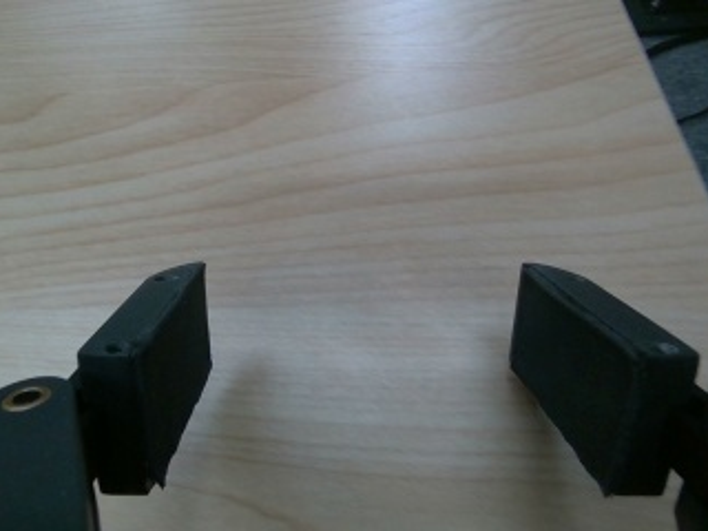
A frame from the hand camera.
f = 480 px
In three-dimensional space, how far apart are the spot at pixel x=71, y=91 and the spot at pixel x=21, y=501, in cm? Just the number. 16.3
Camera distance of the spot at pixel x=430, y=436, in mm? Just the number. 103
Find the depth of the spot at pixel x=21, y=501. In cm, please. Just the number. 4.7
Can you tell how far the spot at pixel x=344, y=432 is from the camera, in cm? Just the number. 10.4
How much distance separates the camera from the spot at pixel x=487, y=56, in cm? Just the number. 16.2
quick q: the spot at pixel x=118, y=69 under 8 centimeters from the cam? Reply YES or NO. NO
